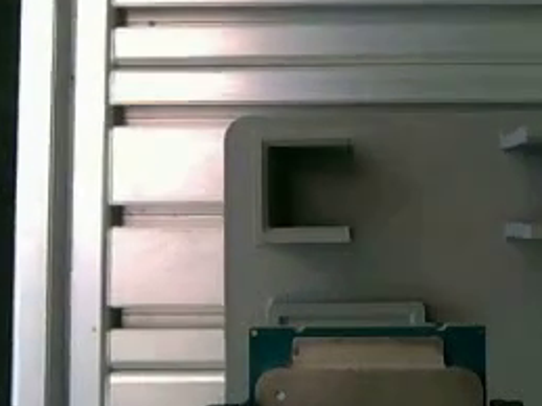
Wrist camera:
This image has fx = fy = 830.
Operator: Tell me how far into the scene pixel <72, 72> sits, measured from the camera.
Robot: Pixel <72, 72> sits about 34.2 cm away.
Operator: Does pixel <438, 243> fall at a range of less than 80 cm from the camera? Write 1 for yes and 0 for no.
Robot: 1
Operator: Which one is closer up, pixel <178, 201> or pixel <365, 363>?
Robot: Pixel <365, 363> is closest.
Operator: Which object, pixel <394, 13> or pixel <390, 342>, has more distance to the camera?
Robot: My answer is pixel <394, 13>.
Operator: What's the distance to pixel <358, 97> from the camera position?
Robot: Around 32.9 cm.
